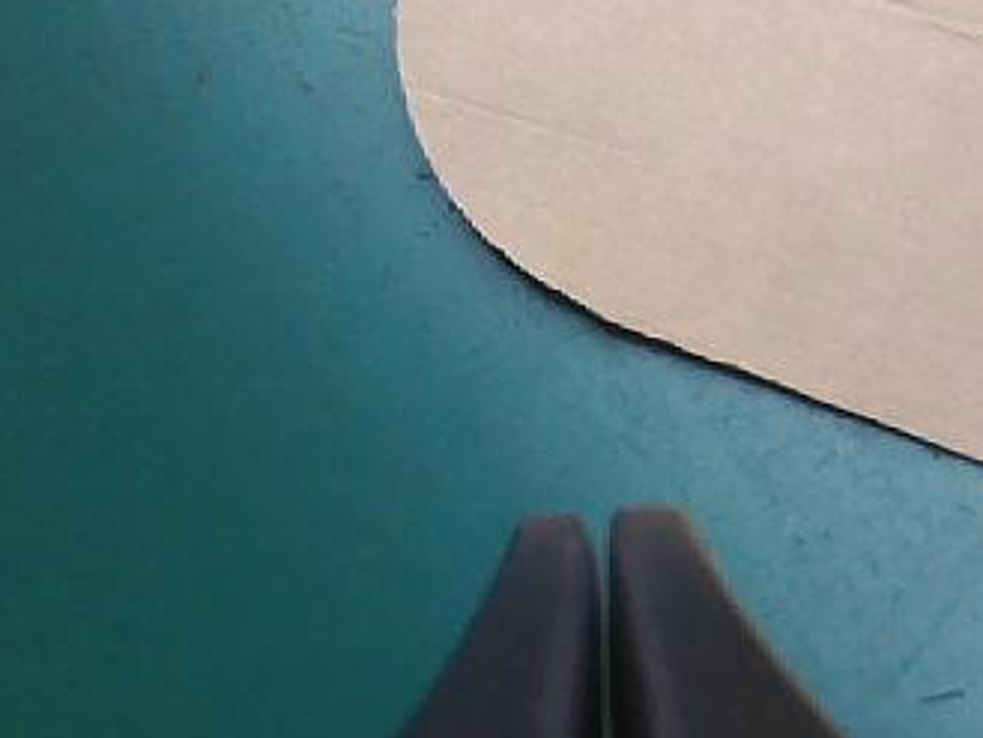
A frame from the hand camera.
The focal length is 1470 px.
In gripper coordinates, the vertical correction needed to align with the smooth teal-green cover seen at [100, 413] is 4.2 in down.
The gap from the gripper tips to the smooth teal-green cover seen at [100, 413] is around 11.6 in.
